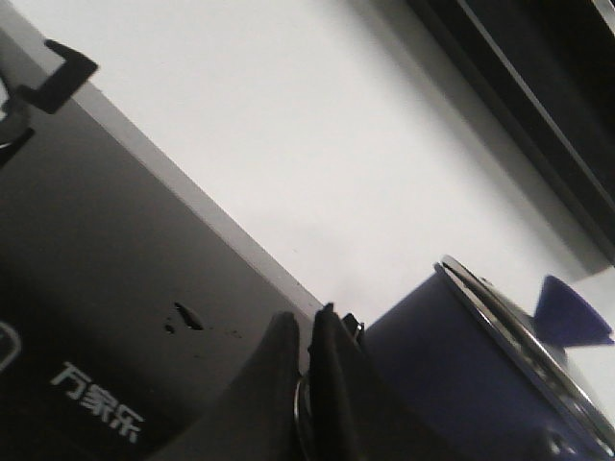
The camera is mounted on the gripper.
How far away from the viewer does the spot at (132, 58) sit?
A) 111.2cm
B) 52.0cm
B) 52.0cm

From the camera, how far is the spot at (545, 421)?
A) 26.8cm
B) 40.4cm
A) 26.8cm

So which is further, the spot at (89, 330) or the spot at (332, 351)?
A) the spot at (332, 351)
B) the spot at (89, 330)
B) the spot at (89, 330)

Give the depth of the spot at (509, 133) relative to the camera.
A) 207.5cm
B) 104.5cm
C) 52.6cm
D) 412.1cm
C) 52.6cm

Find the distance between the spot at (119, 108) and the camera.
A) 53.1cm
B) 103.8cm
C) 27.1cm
A) 53.1cm

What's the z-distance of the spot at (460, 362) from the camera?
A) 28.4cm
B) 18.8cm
A) 28.4cm

